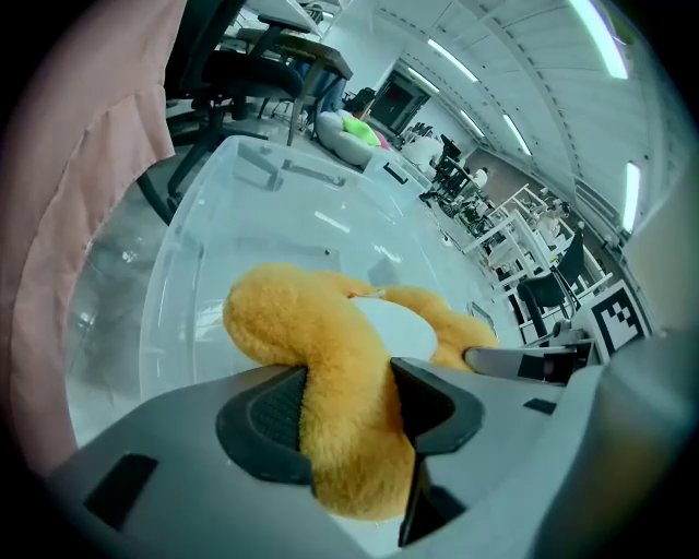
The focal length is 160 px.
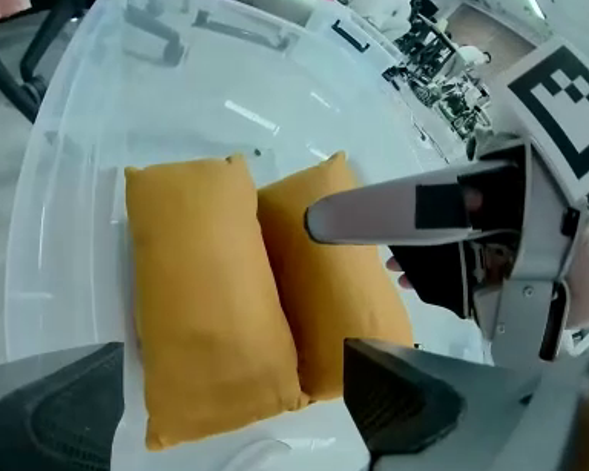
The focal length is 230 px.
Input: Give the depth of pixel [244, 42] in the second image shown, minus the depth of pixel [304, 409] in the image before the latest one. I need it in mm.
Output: 236 millimeters.
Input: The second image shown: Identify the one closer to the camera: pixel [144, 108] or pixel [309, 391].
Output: Pixel [309, 391].
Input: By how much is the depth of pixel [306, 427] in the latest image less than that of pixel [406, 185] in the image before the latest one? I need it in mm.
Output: 509 millimeters.
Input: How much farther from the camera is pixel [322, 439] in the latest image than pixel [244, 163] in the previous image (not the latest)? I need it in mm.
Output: 127 millimeters.
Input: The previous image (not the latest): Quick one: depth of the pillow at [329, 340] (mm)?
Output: 91 millimeters.
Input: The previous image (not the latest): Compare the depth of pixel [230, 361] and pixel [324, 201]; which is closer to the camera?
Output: Pixel [230, 361].
